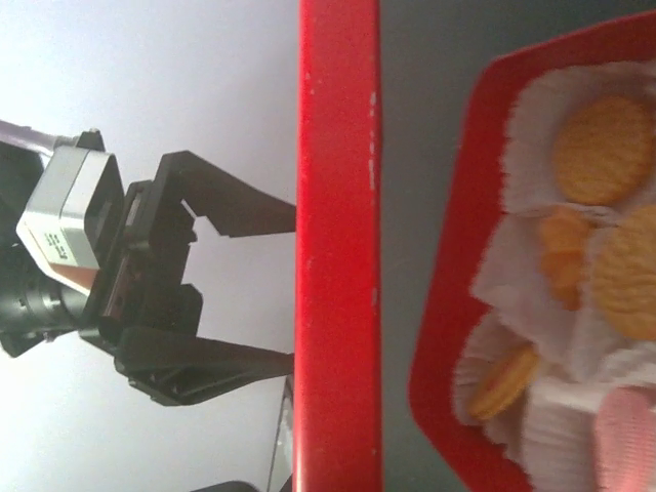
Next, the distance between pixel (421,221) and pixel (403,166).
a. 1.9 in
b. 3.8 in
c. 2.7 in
c. 2.7 in
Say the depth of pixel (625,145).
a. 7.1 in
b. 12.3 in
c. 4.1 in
a. 7.1 in
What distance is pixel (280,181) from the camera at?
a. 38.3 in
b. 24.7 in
b. 24.7 in
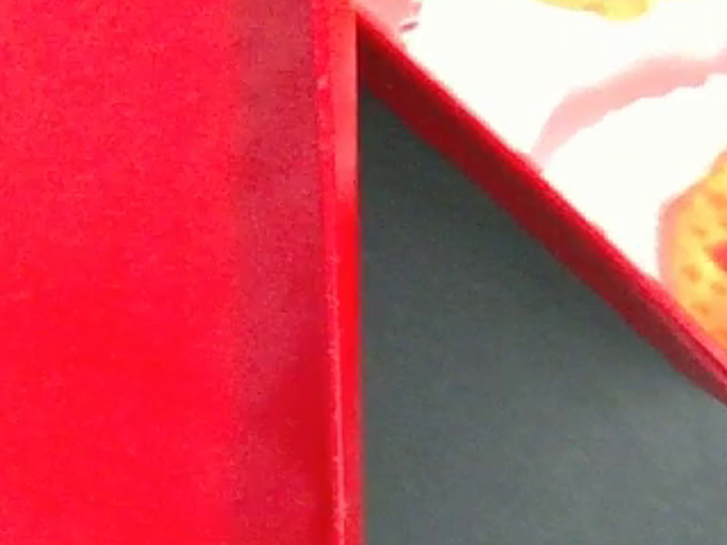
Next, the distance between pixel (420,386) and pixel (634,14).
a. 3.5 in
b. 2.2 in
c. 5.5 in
a. 3.5 in
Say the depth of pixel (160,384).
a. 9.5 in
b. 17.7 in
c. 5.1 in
c. 5.1 in
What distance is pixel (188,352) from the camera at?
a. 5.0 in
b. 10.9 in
a. 5.0 in
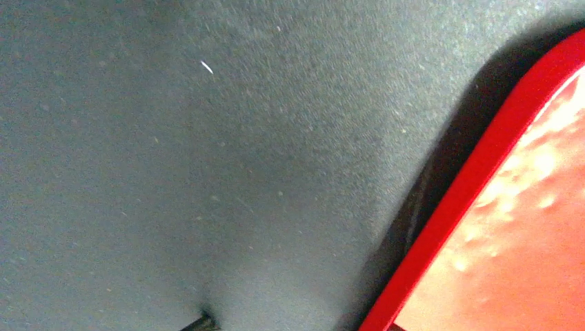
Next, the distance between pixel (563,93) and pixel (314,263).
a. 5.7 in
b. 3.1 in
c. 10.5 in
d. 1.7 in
b. 3.1 in
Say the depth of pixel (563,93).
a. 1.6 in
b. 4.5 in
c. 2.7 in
c. 2.7 in
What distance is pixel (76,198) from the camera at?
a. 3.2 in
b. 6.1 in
a. 3.2 in
